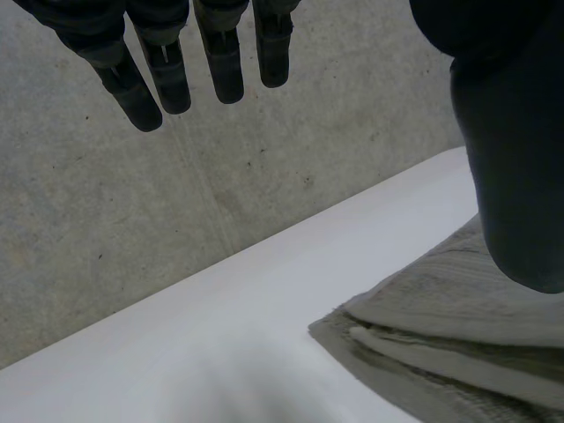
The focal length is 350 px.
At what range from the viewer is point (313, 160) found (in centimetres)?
74.0

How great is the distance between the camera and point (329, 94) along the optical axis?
29.47 inches

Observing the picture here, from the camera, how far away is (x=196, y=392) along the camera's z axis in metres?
0.313

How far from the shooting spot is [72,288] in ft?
1.828

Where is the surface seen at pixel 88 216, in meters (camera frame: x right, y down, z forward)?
(-0.318, 0.003, 0.563)

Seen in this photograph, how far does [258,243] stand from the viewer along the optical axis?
0.683 m

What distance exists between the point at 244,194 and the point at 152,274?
0.223 metres

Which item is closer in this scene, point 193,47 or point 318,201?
point 193,47

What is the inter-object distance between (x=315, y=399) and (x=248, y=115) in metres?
0.540

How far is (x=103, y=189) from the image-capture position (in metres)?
0.570

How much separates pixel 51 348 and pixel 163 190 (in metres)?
0.301

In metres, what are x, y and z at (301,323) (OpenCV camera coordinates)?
(0.020, 0.113, 0.356)

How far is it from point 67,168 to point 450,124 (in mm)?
887

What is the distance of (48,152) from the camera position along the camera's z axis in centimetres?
53.4

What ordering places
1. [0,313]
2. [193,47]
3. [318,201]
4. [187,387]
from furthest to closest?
[318,201] > [193,47] > [0,313] > [187,387]

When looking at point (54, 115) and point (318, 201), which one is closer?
point (54, 115)

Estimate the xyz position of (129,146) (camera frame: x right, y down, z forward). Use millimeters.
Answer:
(-260, -115, 584)

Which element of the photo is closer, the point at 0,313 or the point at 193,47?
the point at 0,313

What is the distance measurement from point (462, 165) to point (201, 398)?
64.5 cm

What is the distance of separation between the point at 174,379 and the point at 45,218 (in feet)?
1.192

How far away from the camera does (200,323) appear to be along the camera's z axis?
43.8 cm

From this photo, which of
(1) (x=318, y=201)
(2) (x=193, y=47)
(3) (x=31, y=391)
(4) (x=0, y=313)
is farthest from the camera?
(1) (x=318, y=201)

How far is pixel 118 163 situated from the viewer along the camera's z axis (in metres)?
0.577
